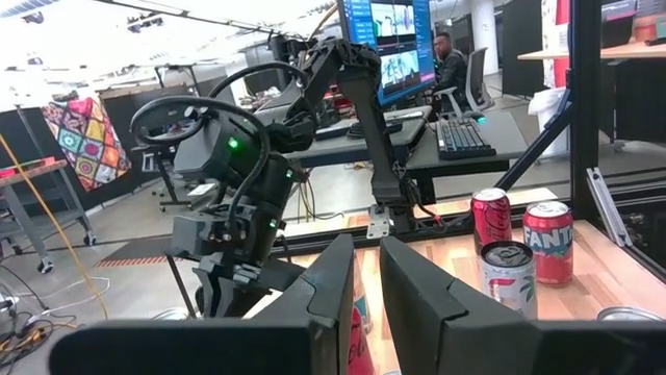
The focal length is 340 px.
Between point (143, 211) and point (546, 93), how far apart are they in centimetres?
494.0

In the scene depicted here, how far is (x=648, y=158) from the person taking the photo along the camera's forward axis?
275.6cm

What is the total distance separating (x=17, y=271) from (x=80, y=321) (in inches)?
74.02

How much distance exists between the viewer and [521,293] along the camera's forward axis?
0.35 m

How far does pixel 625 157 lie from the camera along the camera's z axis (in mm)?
2871

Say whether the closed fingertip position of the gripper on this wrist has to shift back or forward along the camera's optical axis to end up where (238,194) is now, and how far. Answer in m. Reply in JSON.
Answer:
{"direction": "forward", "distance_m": 0.216}

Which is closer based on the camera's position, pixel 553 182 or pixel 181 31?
pixel 553 182

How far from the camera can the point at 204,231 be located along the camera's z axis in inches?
11.62

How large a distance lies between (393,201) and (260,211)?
41.9 centimetres

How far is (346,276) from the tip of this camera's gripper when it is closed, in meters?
0.04

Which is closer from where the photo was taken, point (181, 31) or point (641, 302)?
point (641, 302)

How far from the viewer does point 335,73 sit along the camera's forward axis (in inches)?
19.32

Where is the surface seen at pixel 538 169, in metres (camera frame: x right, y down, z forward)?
(1.866, -0.196, 3.084)

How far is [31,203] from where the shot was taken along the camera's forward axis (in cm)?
360.0

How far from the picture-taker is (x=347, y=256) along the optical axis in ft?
0.28

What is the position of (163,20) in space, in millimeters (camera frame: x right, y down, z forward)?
(-2384, -2356, 4624)

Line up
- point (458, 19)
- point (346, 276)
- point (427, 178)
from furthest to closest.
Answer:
1. point (458, 19)
2. point (427, 178)
3. point (346, 276)

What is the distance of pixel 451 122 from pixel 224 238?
1199 mm

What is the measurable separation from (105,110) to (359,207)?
4.53 m

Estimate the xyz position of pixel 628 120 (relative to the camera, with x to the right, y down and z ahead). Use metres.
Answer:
(2.624, -0.630, 2.994)

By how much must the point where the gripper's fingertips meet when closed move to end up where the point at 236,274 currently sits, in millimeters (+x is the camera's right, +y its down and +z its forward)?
(-111, 67, 234)

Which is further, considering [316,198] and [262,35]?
[262,35]

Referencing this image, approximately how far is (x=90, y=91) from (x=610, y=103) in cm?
651.7

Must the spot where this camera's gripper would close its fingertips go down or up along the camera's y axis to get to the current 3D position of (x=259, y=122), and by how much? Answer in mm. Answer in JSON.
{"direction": "up", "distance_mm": 90}

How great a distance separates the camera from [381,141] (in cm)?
64.1

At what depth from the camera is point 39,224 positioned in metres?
3.61

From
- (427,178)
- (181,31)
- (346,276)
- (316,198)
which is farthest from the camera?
(181,31)
